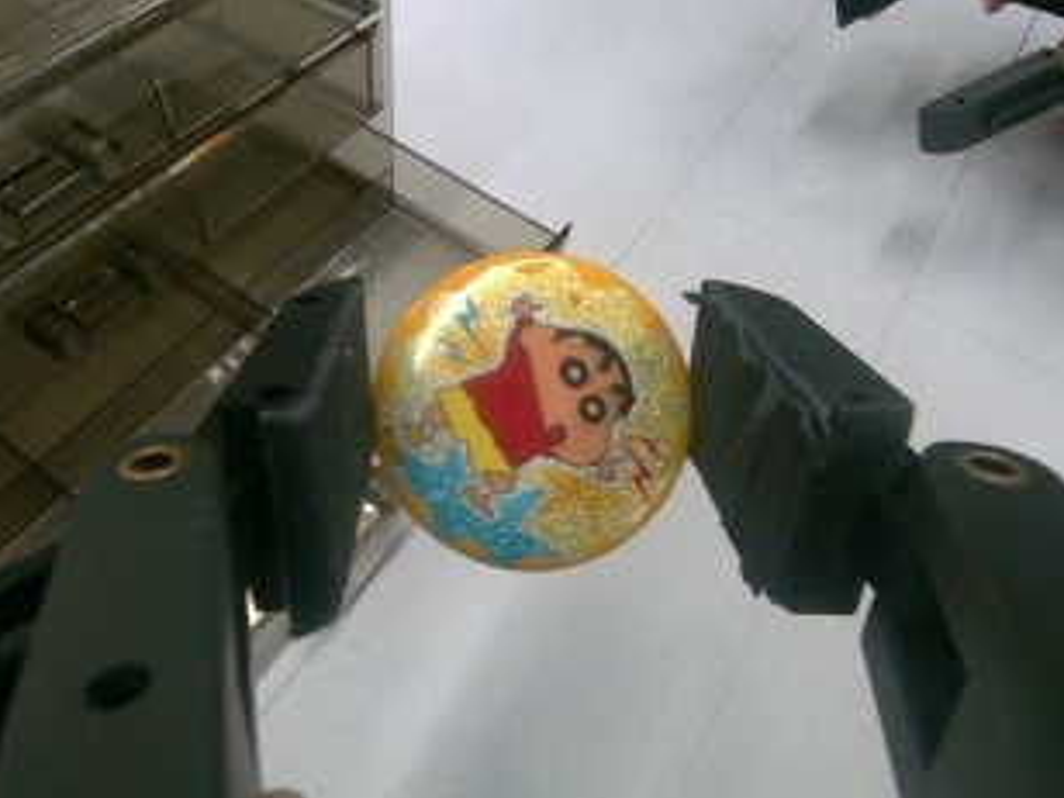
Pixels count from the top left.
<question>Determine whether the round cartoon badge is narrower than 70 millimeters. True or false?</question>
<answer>True.</answer>
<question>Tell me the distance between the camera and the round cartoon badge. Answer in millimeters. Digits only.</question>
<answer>99</answer>
